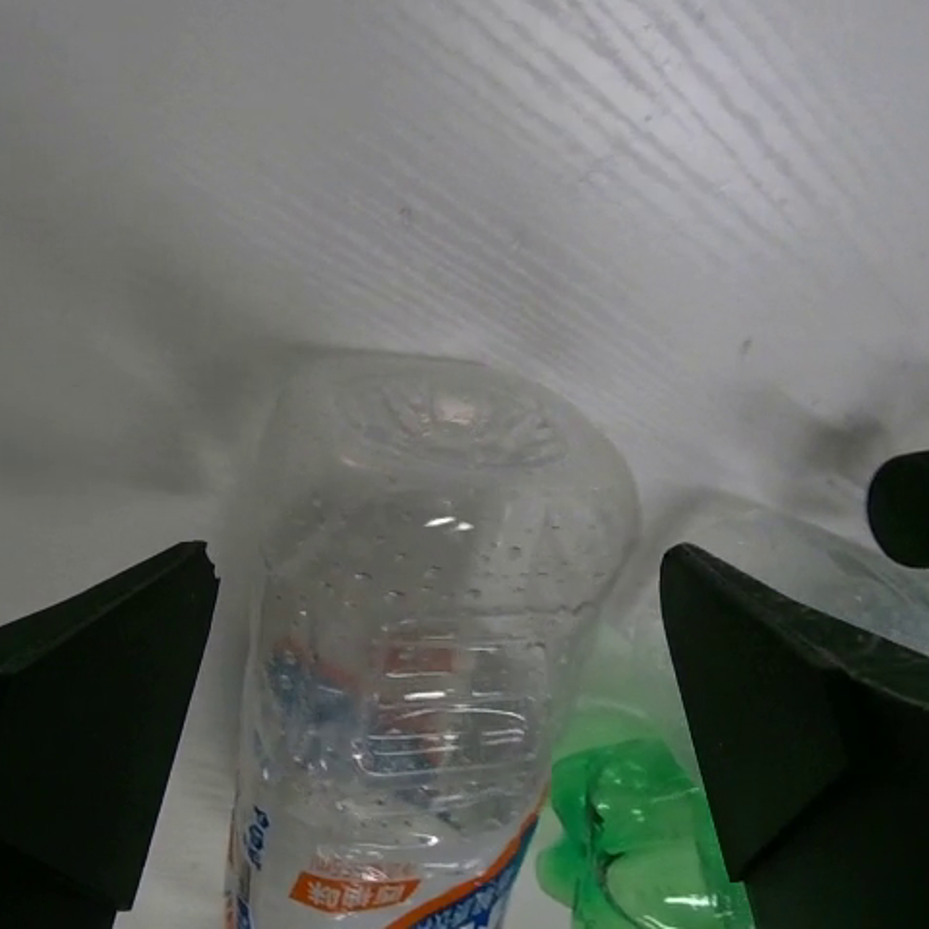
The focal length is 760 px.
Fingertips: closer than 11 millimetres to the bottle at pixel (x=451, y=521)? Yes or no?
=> no
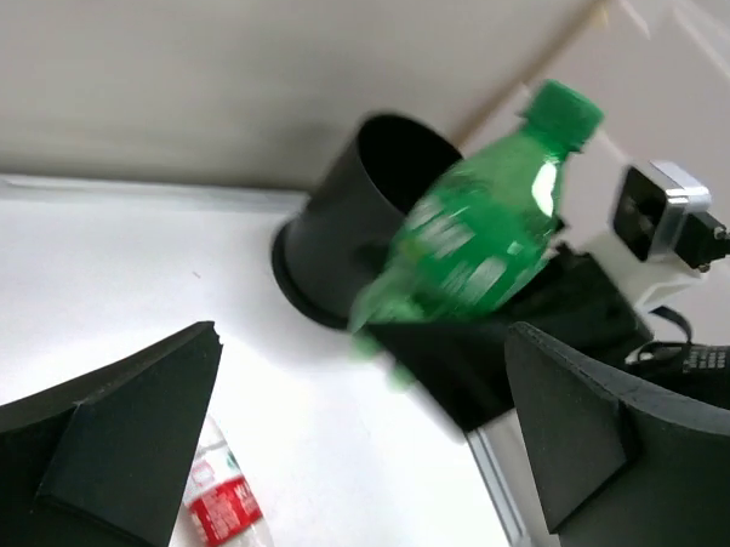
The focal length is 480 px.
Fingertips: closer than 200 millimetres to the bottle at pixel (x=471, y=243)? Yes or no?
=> yes
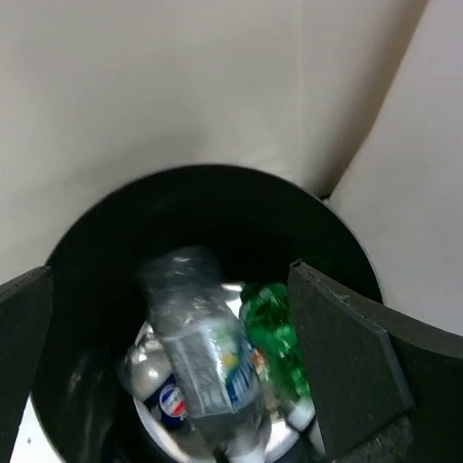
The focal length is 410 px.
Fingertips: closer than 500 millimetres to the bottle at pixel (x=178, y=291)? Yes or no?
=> yes
